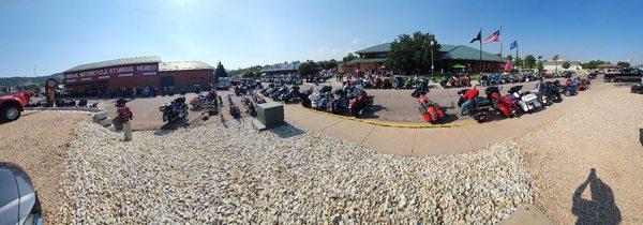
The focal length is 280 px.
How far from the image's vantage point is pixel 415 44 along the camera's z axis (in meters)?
48.5

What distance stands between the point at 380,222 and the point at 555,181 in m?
3.47

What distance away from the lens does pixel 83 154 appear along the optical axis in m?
7.86

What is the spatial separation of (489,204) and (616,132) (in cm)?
516

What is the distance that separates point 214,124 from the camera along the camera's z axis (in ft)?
42.3

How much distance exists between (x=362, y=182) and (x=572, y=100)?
13.7 m

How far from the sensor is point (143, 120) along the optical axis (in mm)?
15547

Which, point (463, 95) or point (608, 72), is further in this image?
point (608, 72)

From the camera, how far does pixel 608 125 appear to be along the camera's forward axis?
7.72 metres

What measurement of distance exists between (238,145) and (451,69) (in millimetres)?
52350

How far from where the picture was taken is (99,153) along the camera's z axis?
8320 millimetres

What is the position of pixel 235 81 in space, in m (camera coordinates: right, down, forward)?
(-13.86, -4.91, 45.50)

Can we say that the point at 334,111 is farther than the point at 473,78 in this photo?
No

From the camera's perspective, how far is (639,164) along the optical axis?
18.0ft

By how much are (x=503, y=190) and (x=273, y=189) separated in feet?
14.6

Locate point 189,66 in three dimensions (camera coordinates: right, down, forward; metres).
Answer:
(-21.76, -7.49, 46.56)

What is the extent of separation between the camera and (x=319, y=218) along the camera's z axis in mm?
5059

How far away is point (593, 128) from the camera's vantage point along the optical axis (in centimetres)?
771

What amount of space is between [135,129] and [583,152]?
16204 millimetres

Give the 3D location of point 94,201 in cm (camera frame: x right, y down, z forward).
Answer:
(-458, 181, 572)

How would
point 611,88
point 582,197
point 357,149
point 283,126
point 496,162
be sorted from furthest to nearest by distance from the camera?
point 611,88 > point 283,126 > point 357,149 > point 496,162 > point 582,197

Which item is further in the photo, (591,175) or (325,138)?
(325,138)

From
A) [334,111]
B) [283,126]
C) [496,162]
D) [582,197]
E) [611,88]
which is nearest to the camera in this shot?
[582,197]
